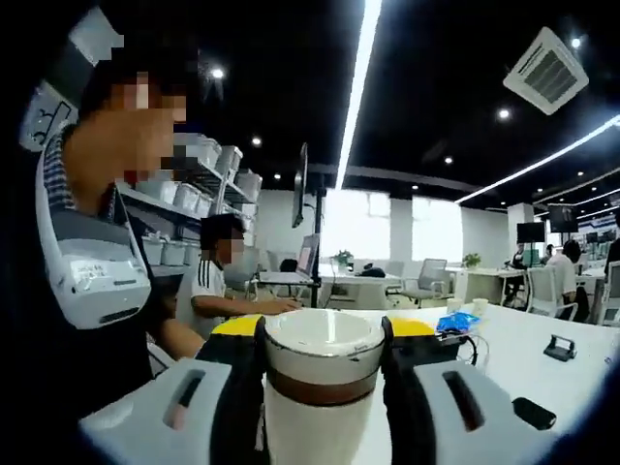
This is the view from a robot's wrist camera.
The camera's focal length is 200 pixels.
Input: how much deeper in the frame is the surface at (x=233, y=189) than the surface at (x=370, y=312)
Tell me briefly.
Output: Something like 1.59 m.
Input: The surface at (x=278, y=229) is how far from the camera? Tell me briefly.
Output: I'd say 4.64 m.
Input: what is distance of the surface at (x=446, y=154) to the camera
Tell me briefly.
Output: 3.07 m or so.
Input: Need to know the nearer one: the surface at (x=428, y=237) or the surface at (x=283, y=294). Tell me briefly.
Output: The surface at (x=283, y=294) is the nearer one.
